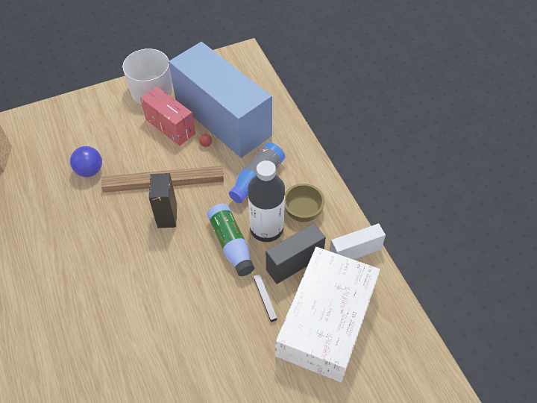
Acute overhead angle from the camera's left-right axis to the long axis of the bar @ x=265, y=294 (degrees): 70 degrees
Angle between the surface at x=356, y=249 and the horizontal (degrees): 90 degrees
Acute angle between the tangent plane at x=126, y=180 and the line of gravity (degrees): 90 degrees
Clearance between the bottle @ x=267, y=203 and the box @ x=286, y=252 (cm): 4.1 cm
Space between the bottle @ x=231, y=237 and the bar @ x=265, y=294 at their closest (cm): 0.9 cm
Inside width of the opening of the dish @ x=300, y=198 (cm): 6.5 cm
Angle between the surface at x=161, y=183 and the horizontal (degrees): 0 degrees
